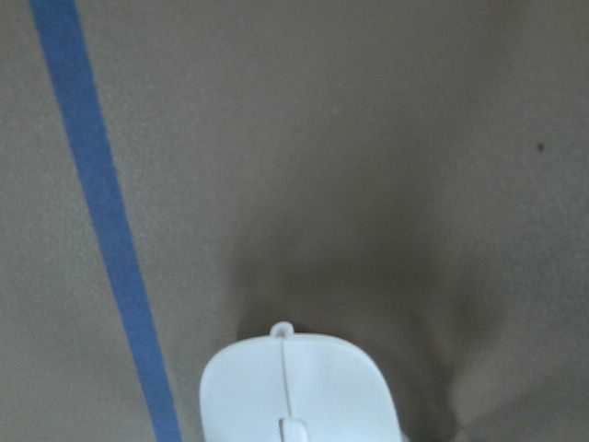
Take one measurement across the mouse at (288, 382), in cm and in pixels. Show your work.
True size ≈ 5.3 cm
Edges: (201, 382), (385, 382)
Size in the image = 385 − 201 = 184 px
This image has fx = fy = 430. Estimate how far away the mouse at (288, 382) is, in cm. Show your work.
Depth = focal length × true size ÷ size in the image = 430 × 5.3 ÷ 184 = 12.4 cm
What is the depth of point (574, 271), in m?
0.109
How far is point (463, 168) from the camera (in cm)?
9.8
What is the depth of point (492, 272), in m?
0.112
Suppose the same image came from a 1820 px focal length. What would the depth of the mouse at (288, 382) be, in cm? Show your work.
Depth = focal length × true size ÷ size in the image = 1820 × 5.3 ÷ 184 = 52.4 cm
